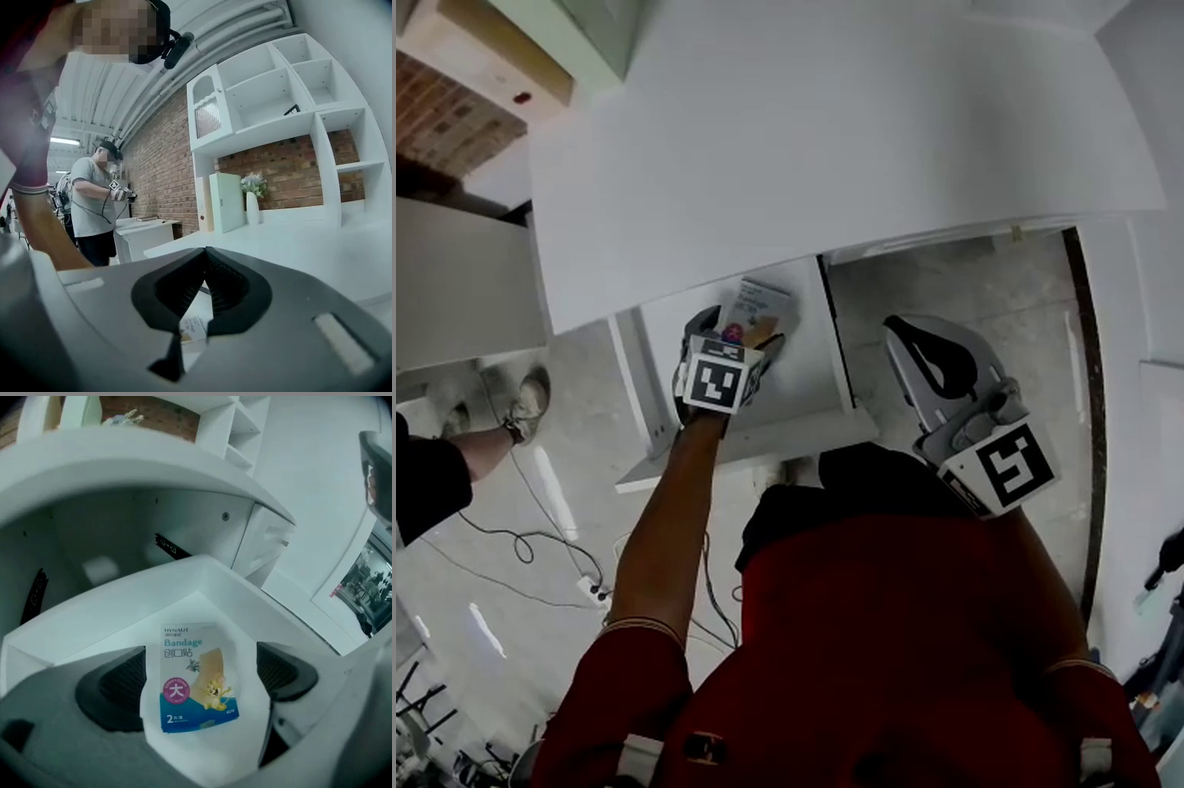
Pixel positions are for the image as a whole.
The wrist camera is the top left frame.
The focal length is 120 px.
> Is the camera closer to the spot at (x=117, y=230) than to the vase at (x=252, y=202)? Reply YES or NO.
NO
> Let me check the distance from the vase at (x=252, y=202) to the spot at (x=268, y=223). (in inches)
6.3 in
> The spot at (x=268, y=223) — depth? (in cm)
60.2 cm
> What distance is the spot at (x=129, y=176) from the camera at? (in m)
2.430 m
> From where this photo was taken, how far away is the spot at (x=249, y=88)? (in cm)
49.6 cm
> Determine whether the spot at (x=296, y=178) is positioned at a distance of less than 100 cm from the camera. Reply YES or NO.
YES
